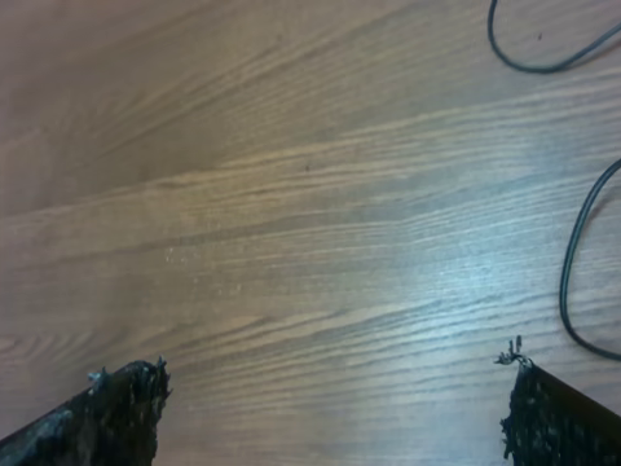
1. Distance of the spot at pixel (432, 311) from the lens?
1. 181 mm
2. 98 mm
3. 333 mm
3.
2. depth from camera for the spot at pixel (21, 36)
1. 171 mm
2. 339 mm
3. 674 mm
3.
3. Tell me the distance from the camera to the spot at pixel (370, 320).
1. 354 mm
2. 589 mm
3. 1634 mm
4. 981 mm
1.
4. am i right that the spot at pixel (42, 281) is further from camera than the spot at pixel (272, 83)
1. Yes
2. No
1.
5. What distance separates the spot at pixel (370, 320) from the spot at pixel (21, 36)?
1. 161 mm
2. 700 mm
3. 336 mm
2.
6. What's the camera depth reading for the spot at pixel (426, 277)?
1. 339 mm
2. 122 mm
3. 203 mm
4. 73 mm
1.
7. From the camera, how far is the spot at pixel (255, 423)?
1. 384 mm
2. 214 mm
1.
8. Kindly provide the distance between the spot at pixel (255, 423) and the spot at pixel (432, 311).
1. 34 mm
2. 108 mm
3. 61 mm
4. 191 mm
4.
